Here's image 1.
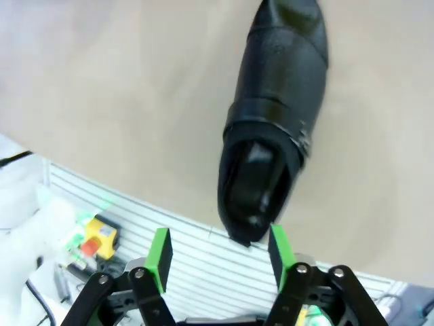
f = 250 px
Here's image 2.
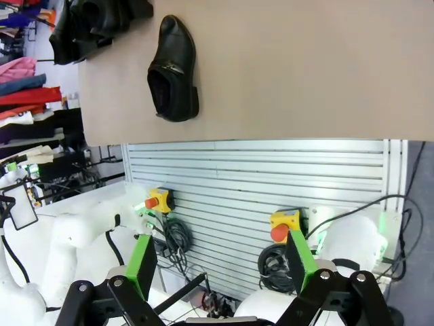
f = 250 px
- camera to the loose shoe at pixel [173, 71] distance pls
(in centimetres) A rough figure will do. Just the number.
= 50
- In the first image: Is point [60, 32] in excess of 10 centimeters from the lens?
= yep
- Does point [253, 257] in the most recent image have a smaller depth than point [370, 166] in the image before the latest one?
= nope
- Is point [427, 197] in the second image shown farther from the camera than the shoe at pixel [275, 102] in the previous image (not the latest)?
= yep
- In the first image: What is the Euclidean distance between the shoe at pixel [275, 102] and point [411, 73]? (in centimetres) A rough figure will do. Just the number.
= 19
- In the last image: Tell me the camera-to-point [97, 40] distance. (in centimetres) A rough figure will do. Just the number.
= 67
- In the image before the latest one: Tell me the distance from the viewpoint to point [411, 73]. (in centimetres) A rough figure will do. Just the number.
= 21
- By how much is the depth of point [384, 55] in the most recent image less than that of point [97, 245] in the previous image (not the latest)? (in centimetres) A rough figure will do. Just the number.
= 21
